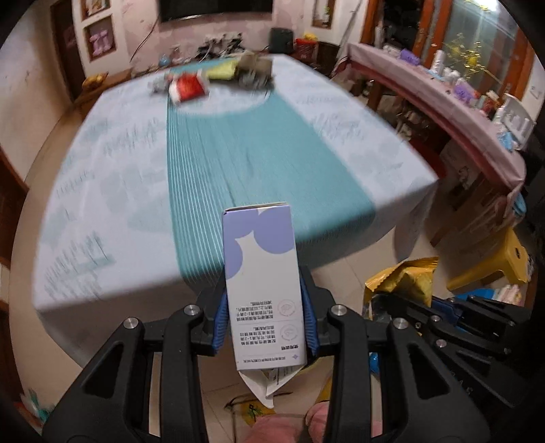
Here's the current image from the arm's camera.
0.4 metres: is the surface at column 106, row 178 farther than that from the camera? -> Nope.
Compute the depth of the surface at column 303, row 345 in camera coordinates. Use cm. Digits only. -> 8.4
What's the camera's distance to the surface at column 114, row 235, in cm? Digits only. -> 21.8
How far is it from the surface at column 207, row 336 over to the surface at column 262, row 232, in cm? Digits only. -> 5.6
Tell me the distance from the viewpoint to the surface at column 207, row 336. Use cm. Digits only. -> 6.7
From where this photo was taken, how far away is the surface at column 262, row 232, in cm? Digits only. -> 10.5
